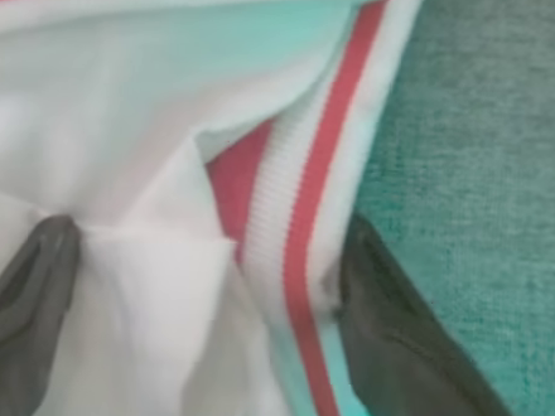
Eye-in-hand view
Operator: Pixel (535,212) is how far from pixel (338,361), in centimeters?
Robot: 3.7 centimeters
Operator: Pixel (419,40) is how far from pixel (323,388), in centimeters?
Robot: 5.5 centimeters
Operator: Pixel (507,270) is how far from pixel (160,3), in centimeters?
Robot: 6.6 centimeters
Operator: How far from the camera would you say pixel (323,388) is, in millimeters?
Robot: 98 millimeters
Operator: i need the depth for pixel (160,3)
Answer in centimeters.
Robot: 8.3 centimeters
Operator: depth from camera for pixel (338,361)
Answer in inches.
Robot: 3.8 inches
